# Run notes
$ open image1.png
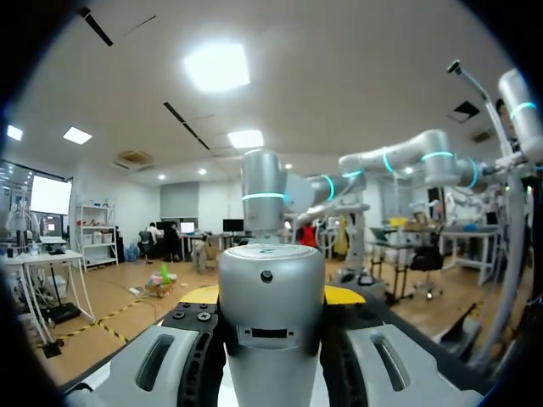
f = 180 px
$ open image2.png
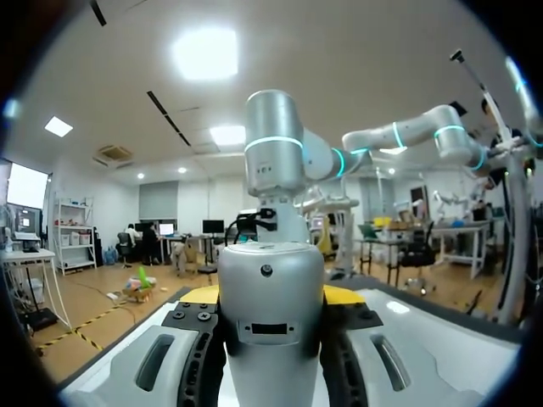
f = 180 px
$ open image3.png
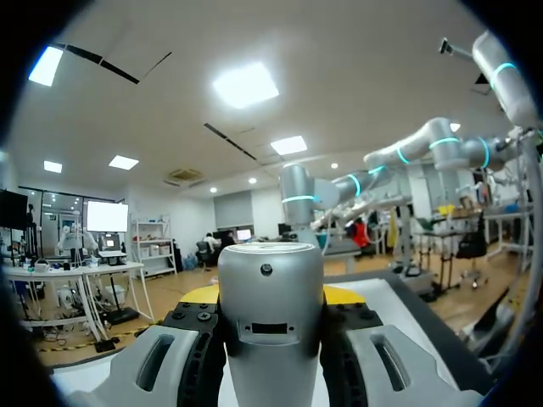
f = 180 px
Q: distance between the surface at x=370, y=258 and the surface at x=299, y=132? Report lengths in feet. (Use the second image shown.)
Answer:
8.3
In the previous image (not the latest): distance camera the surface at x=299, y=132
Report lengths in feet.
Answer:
1.0
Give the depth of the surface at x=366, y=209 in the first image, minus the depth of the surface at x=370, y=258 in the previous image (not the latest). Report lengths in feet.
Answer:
-1.2
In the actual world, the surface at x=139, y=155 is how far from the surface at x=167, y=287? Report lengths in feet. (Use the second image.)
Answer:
9.4
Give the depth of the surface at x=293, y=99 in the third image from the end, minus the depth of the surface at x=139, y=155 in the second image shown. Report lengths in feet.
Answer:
-3.2
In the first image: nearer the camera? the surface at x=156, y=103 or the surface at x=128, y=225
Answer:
surface at x=156, y=103
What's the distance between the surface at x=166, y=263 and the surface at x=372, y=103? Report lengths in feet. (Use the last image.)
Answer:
19.6
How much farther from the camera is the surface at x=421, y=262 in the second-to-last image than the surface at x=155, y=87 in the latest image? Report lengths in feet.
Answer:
0.9
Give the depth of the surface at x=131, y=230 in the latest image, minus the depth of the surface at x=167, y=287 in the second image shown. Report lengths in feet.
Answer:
3.8
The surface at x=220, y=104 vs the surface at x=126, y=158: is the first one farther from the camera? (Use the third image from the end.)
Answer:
no
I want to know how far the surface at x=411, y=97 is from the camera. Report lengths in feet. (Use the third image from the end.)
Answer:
5.2
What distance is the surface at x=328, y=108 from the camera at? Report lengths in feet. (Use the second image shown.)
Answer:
7.6
